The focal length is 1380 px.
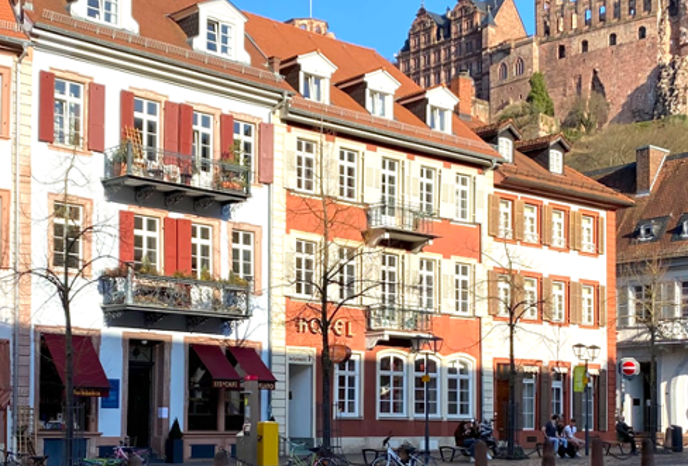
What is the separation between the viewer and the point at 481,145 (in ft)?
159

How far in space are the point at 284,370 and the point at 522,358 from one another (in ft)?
39.1

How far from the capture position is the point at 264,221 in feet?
133

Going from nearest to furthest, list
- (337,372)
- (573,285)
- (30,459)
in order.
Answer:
1. (30,459)
2. (337,372)
3. (573,285)

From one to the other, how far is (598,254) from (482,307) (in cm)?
791

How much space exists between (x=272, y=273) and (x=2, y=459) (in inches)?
432

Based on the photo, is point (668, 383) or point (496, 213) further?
point (668, 383)

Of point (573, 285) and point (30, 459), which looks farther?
point (573, 285)

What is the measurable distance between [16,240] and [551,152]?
25275 millimetres

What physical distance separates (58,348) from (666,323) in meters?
30.7

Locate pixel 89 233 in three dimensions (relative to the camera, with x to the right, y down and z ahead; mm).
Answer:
(-6594, 6, 35799)

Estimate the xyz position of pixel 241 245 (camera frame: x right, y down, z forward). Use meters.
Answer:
(-2.97, 0.37, 40.05)

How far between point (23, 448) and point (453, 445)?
16373mm

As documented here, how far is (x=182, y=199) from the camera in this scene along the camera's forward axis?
38.4m

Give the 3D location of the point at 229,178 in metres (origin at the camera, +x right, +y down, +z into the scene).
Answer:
(-3.23, -1.54, 38.95)

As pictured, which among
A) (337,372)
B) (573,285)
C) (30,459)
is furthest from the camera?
(573,285)

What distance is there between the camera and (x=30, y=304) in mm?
34259

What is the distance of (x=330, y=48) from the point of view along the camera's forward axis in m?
48.9

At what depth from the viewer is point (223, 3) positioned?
41191mm

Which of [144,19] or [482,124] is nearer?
[144,19]

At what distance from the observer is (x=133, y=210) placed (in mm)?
37020

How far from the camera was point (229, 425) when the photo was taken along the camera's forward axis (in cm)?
3885

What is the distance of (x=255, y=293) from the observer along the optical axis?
4000 centimetres
